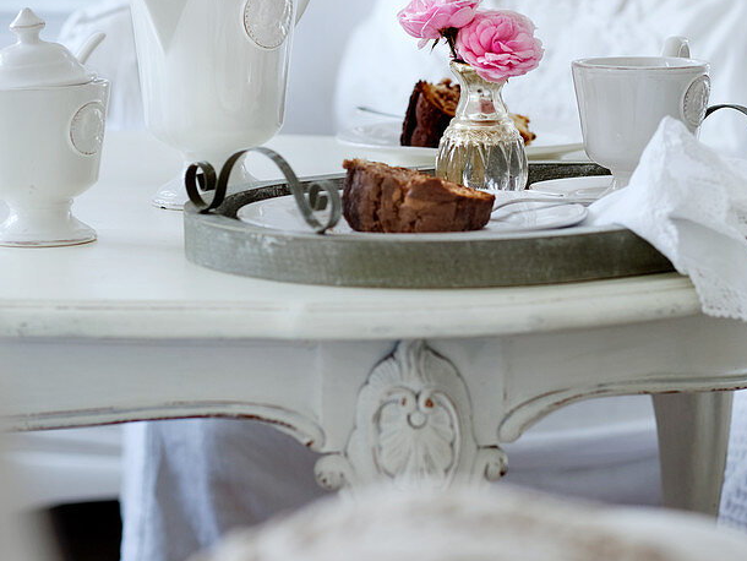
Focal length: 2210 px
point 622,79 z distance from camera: 158 cm.
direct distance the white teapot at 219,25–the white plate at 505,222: 25 cm.
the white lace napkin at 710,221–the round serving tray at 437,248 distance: 18 cm.
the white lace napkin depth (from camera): 142 cm.
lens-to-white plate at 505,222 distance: 152 cm.
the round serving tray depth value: 140 cm.
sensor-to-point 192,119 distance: 159 cm.
